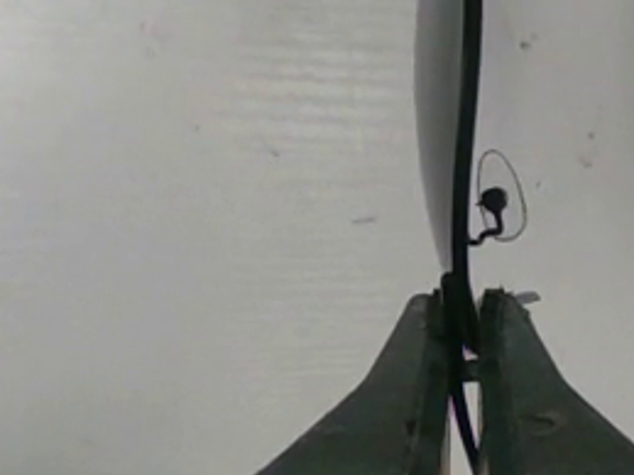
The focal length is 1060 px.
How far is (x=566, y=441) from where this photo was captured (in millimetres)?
89

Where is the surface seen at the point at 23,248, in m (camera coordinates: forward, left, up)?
(0.337, 0.088, -0.002)

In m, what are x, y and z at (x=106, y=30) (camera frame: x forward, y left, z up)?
(0.304, 0.058, 0.059)

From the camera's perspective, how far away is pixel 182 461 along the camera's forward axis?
1.217ft

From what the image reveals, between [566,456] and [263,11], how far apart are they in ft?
0.761

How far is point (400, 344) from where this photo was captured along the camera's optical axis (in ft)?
0.394

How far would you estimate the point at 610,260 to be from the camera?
1.083ft

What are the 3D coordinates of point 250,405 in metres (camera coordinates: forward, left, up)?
(0.359, 0.021, -0.055)

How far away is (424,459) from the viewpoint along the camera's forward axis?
8.9 cm

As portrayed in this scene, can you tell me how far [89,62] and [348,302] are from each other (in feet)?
0.351

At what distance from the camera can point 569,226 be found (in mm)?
325

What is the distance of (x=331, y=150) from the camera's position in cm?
31.7

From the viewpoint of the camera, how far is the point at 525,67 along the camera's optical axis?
303 millimetres

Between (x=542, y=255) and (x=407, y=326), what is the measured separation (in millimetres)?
212

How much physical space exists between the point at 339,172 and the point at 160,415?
0.106m

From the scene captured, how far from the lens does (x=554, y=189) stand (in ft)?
1.049
